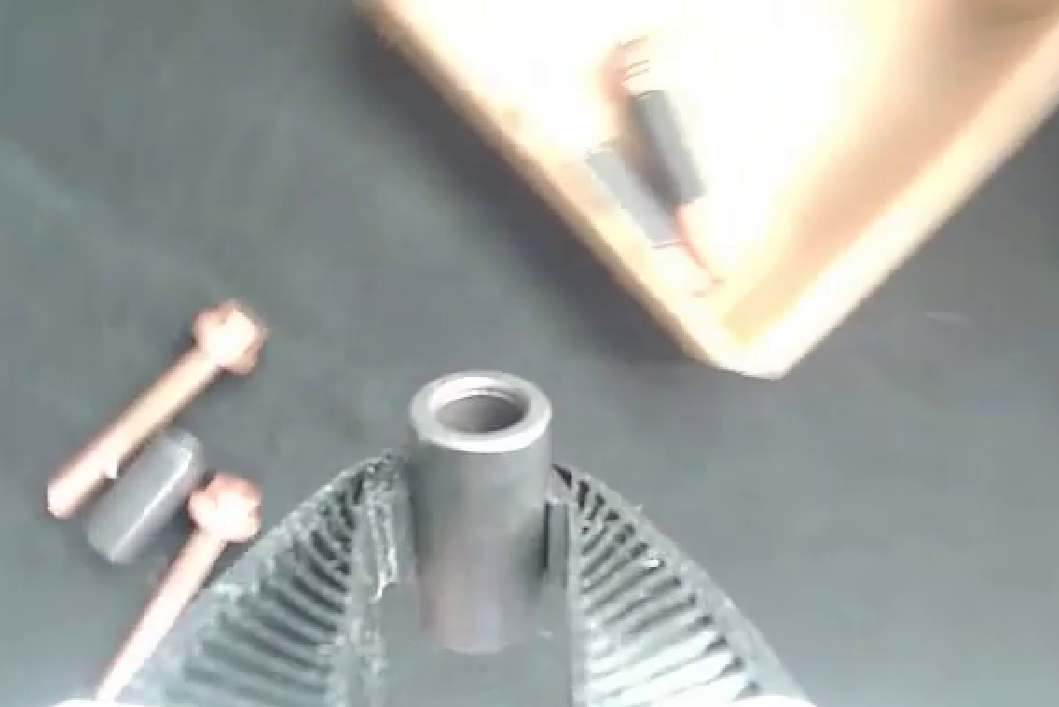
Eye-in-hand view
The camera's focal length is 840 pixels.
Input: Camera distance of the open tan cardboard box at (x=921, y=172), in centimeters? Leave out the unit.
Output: 24.0
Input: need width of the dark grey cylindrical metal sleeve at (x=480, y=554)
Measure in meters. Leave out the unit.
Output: 0.019
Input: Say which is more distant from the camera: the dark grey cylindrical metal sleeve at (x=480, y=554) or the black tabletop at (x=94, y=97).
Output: black tabletop
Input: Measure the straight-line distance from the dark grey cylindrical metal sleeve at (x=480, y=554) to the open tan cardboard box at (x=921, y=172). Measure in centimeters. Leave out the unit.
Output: 18.9
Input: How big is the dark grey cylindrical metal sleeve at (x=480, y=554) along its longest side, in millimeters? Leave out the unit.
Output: 42
